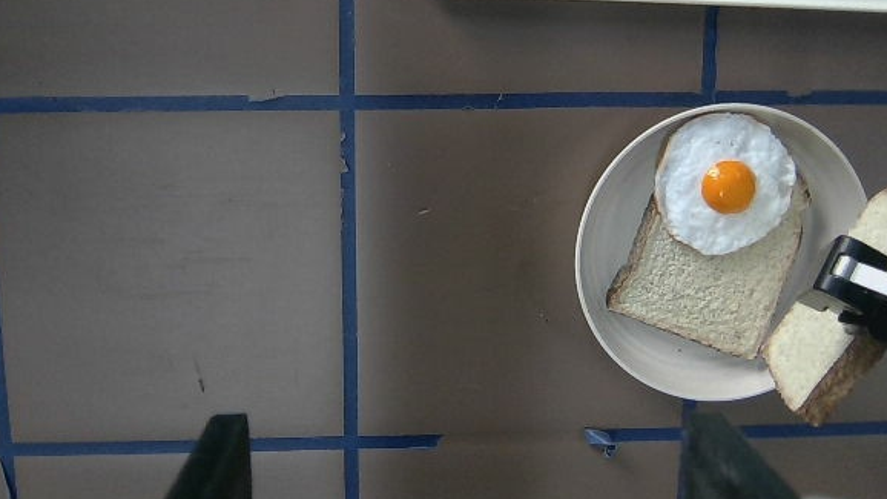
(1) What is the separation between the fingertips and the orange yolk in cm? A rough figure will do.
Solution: 34 centimetres
